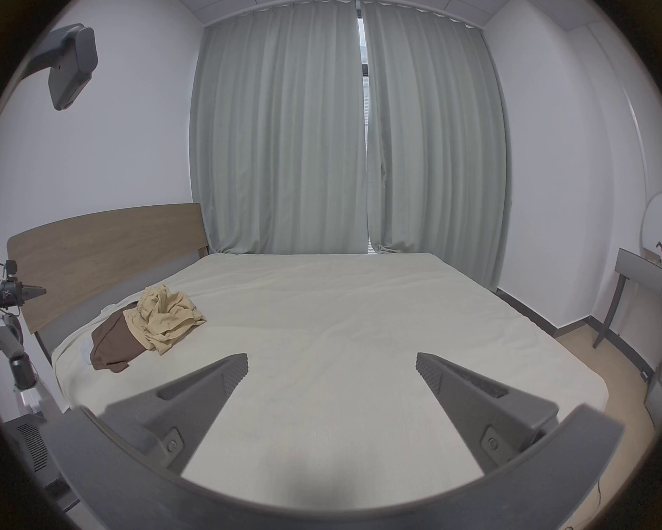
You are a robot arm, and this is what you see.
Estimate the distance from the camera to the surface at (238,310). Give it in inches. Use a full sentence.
From the viewpoint of this photo, the surface at (238,310) is 26.0 inches away.
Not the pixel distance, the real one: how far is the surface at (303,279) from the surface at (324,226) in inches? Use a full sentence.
Between the surface at (303,279) and the surface at (324,226), the distance is 24.4 inches.
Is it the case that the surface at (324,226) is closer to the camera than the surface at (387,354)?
no
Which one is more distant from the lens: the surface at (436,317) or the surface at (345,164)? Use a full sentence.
Measured from the camera, the farther of the surface at (436,317) and the surface at (345,164) is the surface at (345,164).
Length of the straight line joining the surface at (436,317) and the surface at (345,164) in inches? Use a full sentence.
The straight-line distance between the surface at (436,317) and the surface at (345,164) is 46.8 inches.
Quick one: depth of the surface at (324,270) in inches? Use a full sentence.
The range from the camera to the surface at (324,270) is 42.5 inches.
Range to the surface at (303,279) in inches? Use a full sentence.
From where the picture was taken, the surface at (303,279) is about 37.7 inches away.
